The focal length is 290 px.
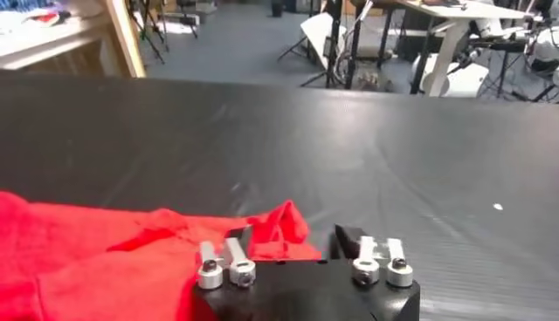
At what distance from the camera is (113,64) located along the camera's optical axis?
3.489ft

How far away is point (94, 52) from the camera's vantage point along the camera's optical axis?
1016 millimetres

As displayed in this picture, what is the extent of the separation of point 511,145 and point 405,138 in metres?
0.12

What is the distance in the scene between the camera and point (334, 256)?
0.22 meters

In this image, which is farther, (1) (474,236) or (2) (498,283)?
(1) (474,236)

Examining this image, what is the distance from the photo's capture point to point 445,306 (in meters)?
0.18

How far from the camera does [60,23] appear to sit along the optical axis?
83.7 cm

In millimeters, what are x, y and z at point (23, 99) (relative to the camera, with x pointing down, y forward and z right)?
(-98, 423, -383)

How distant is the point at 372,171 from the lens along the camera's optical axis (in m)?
0.30

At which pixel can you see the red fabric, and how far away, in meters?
(281,225), 0.240 meters

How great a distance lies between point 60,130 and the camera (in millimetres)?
355

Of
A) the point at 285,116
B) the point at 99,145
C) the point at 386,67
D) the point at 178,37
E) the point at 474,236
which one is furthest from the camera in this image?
the point at 178,37

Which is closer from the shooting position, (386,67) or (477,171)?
(477,171)

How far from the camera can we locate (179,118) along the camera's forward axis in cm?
38.3

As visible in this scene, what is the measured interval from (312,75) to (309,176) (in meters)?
2.62

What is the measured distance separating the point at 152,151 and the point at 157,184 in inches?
2.41

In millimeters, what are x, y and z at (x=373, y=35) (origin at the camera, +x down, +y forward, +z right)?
(-1512, 3333, 1075)

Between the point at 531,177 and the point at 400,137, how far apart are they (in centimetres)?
13.3
